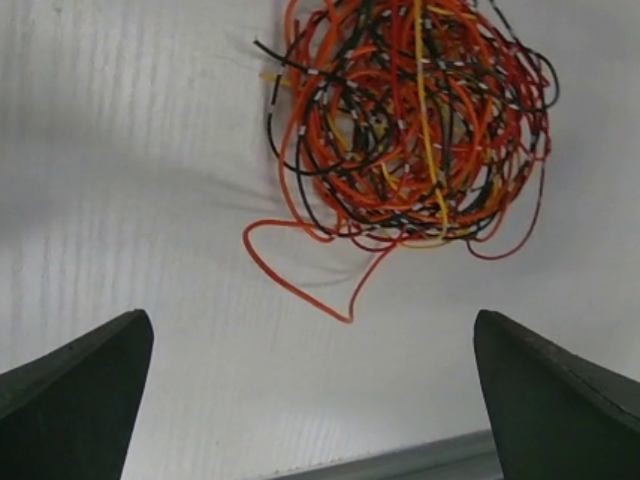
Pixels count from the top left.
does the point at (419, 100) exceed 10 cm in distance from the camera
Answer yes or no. Yes.
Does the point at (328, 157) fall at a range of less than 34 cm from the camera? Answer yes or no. Yes.
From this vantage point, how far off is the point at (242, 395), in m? 0.241 m.
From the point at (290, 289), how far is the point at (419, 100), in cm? 8.9 cm.
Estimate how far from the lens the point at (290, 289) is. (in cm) 23.7 cm.
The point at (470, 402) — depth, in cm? 33.7 cm.
